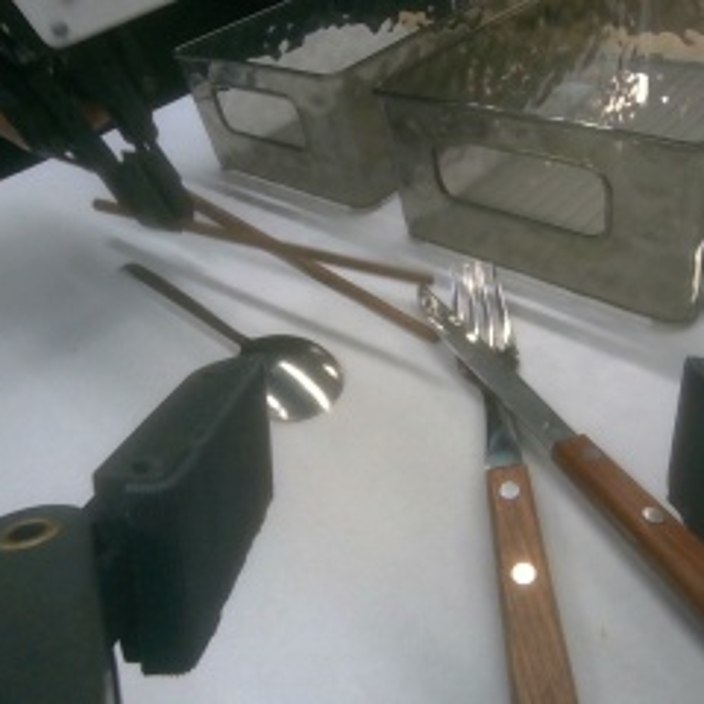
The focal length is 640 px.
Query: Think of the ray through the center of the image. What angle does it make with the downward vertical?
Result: 50 deg
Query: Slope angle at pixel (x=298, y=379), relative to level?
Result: 3 deg
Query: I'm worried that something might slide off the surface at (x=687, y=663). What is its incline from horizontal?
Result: 0 deg
